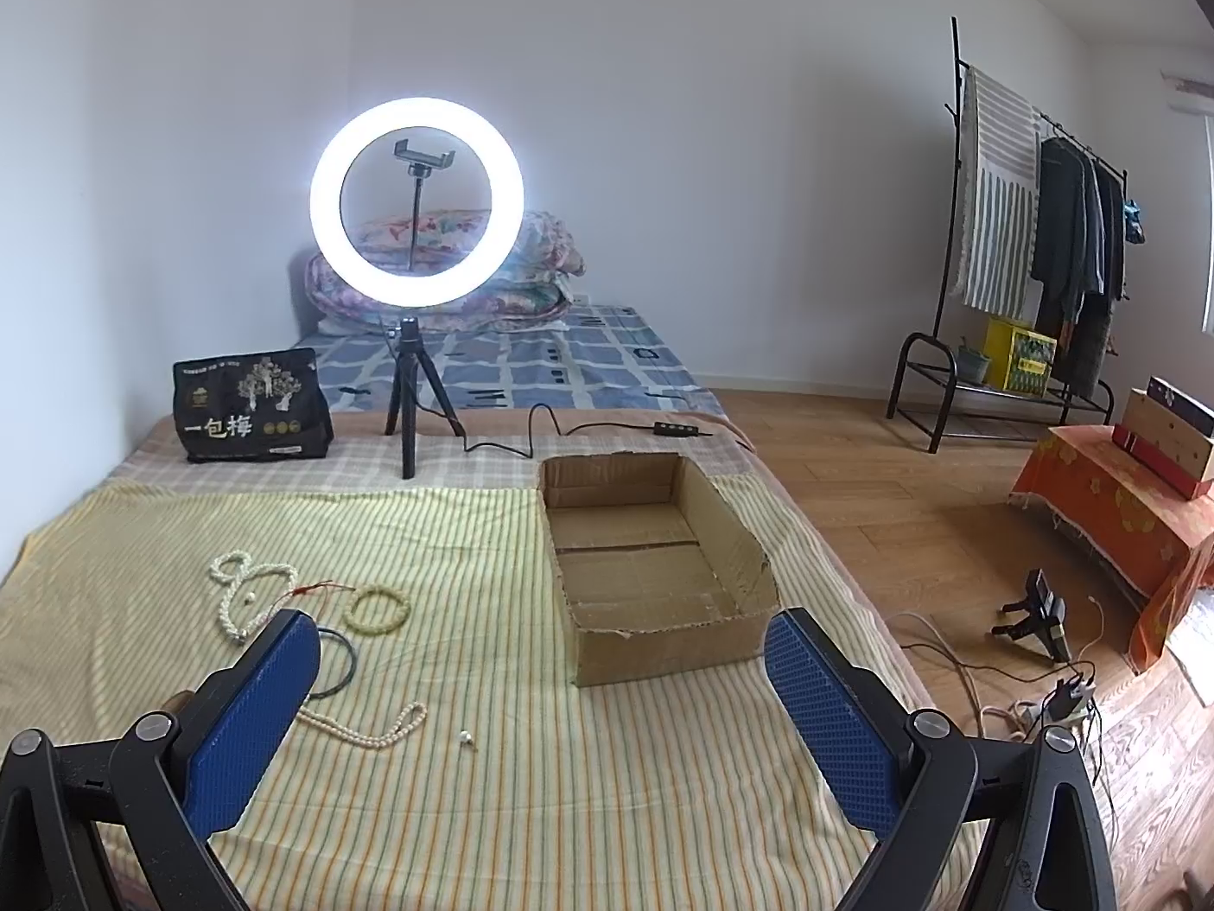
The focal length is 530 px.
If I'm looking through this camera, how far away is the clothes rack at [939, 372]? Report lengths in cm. 160.8 centimetres.
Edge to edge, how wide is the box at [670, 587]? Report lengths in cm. 18.4 centimetres.
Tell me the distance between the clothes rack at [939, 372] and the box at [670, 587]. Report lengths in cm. 186.1 centimetres.
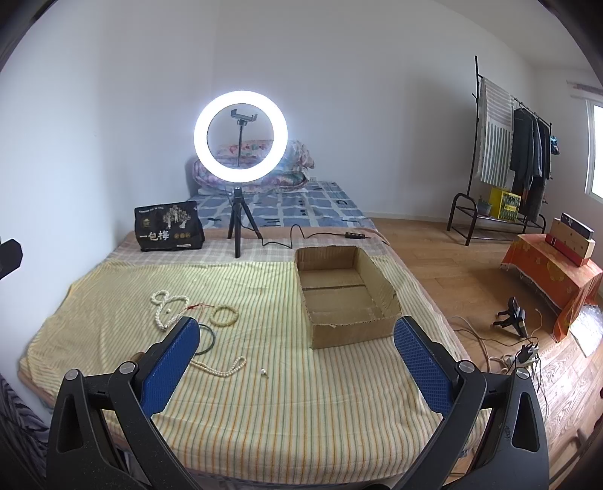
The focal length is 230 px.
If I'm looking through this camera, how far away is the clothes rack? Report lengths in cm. 149.2 centimetres.
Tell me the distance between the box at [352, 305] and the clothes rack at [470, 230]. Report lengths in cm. 166.4 centimetres.
